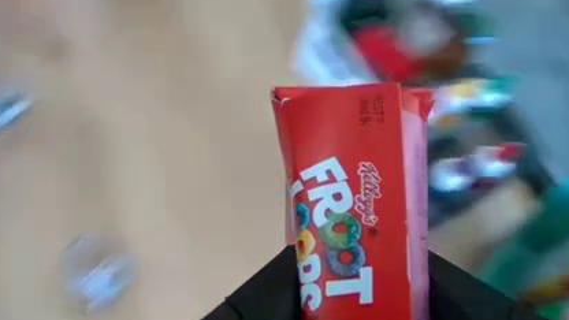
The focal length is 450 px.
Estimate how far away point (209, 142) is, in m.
0.434
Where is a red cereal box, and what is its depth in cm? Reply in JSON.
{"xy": [350, 129], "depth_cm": 9.0}
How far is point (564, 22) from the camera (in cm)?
249.1
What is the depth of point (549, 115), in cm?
206.5
